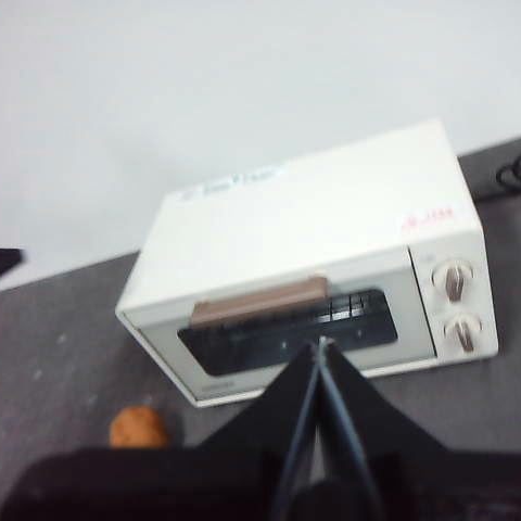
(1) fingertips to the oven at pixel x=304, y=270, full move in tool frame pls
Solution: 1.6 centimetres to the left, 9.9 centimetres down, 29.5 centimetres forward
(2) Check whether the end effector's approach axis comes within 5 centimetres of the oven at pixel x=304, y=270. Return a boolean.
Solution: False
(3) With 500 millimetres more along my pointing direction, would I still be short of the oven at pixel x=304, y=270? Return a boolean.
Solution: False
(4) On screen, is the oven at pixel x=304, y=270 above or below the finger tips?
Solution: Above
